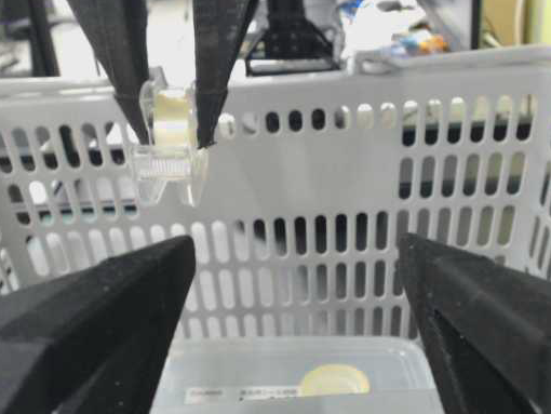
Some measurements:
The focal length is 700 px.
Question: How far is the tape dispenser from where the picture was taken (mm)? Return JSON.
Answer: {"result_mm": 265}

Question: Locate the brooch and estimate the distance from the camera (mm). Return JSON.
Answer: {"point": null, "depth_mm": null}

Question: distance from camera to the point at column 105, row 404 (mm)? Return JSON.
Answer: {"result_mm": 119}

